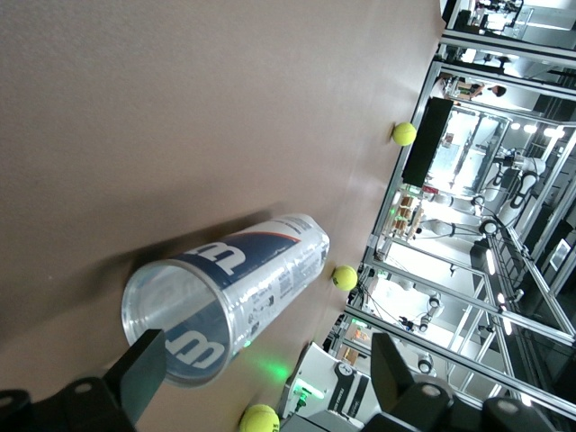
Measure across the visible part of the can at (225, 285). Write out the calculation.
True size ≈ 7.0 cm
Edge pixels: (190, 250), (265, 326)
Apparent size = √((265 − 190)² + (326 − 250)²) = 107 px
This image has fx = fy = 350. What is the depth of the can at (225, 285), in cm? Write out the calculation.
Distance = focal length × true size / apparent size = 350 × 7.0 / 107 = 22.9 cm
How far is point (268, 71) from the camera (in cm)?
26.6
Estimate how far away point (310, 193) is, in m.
0.484
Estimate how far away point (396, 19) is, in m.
0.586
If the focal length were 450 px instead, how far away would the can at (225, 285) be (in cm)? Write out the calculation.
Distance = focal length × true size / apparent size = 450 × 7.0 / 107 = 29.4 cm
